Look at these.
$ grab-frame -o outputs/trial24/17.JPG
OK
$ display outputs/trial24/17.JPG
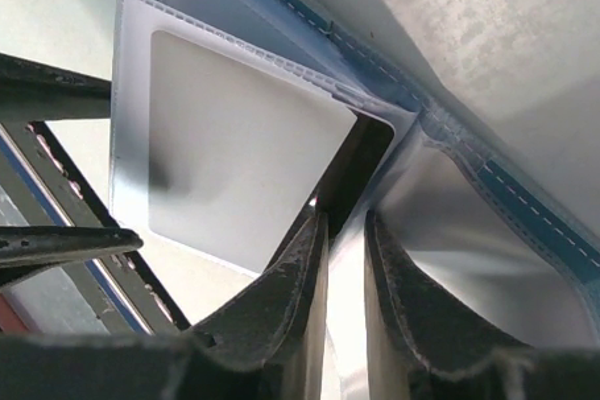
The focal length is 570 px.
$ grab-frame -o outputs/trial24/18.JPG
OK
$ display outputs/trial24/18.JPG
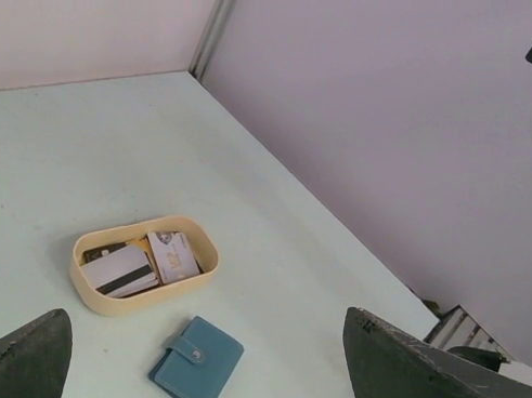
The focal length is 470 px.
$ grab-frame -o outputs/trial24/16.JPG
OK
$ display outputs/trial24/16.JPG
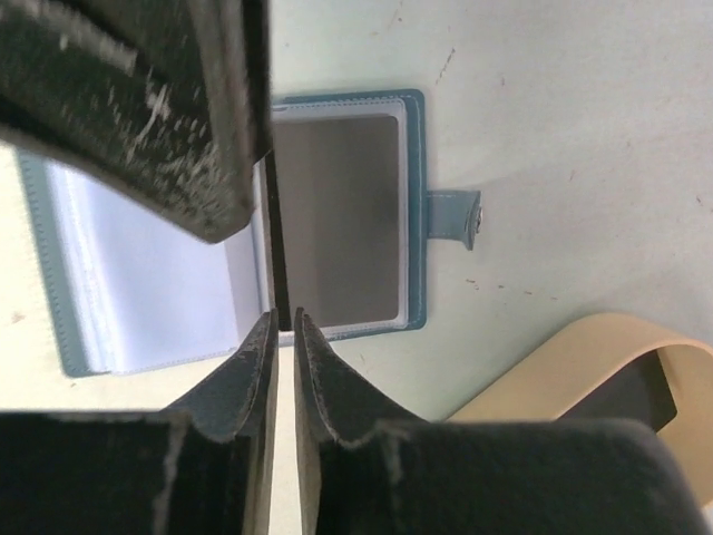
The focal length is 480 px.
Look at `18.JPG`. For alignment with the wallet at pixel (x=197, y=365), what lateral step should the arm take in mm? Left by 14 mm
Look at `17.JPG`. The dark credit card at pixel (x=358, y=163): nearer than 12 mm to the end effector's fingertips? No
